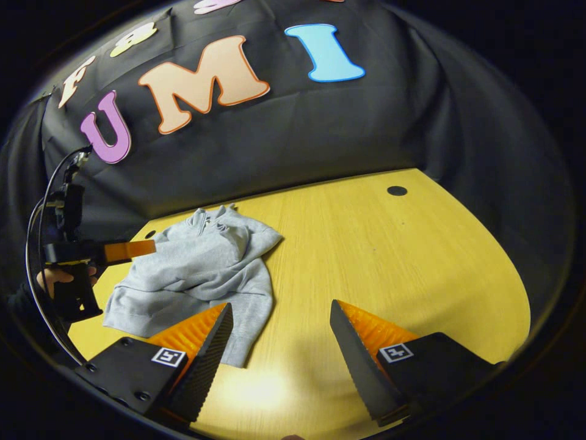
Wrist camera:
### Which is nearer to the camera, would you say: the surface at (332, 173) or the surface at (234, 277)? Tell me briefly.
The surface at (234, 277), by the look of it.

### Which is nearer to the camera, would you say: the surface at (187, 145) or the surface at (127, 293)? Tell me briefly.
The surface at (127, 293), by the look of it.

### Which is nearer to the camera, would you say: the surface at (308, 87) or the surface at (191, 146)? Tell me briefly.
The surface at (308, 87), by the look of it.

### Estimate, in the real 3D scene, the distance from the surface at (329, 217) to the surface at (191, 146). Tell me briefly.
About 48.4 cm.

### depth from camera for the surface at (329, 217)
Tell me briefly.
It's 45.3 cm away.

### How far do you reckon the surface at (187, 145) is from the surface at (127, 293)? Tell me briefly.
~52.7 cm

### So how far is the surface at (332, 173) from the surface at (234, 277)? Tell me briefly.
That's roughly 45.9 cm.

